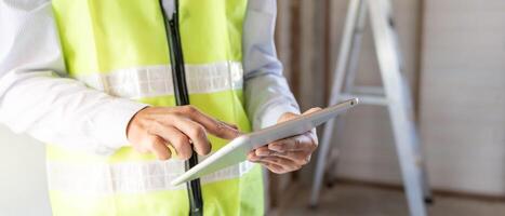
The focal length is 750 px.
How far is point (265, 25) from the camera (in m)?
1.24
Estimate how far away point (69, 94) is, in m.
0.95
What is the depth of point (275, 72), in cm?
128.5
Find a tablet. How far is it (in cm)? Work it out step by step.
Location: (260, 139)
Endpoints: (171, 183), (357, 98)
Apparent size = √((357 − 171)² + (183 − 98)²) = 205 px
Actual size ≈ 23.5 cm
Depth = focal length × actual size / apparent size = 750 × 23.5 / 205 = 86.0 cm
